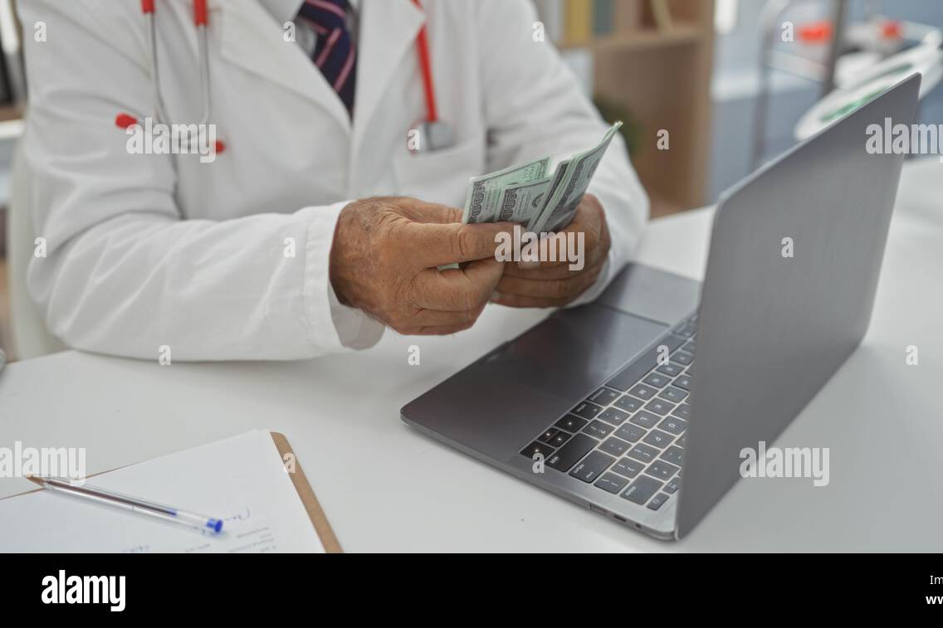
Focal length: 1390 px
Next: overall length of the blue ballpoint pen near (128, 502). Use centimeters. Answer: 13 centimeters.
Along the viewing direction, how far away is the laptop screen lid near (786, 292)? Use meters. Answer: Depth: 0.92 meters.
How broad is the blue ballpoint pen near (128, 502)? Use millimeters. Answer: Approximately 9 millimeters.
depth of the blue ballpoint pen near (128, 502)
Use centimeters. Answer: Depth: 92 centimeters.
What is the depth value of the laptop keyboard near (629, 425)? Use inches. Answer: Approximately 39 inches.
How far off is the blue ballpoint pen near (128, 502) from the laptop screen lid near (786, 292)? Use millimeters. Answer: It's about 454 millimeters.
